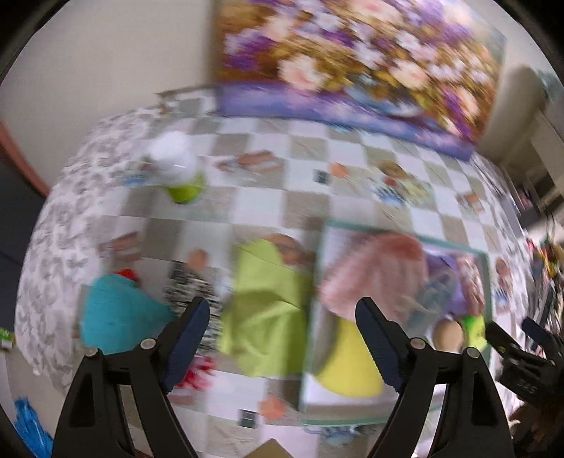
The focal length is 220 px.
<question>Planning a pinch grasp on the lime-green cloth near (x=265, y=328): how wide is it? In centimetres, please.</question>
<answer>8.4 centimetres.</answer>
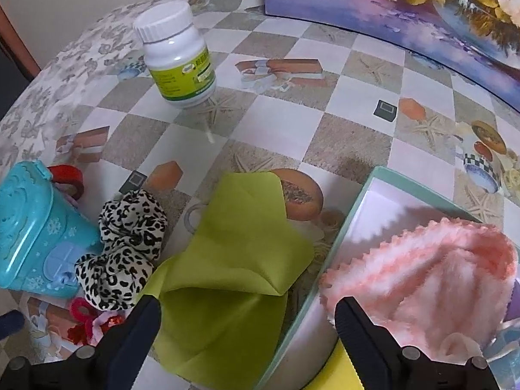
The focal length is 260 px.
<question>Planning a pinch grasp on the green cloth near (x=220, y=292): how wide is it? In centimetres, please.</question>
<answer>7.5 centimetres.</answer>
